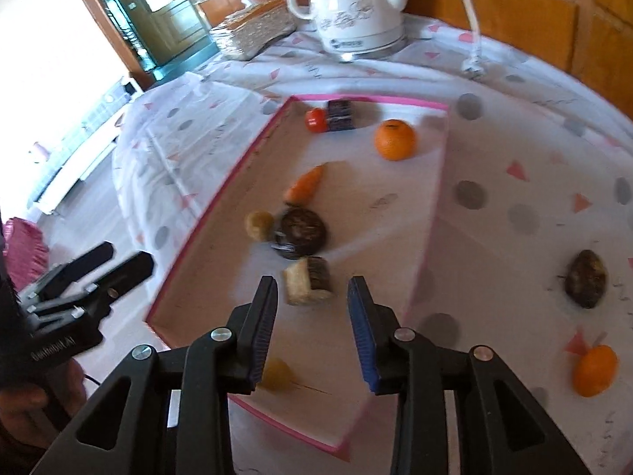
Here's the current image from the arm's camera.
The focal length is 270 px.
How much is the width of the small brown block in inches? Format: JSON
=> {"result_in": 1.3}
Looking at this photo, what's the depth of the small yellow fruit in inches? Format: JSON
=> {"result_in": 6.5}
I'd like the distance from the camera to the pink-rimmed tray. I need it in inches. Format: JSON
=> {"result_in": 9.8}
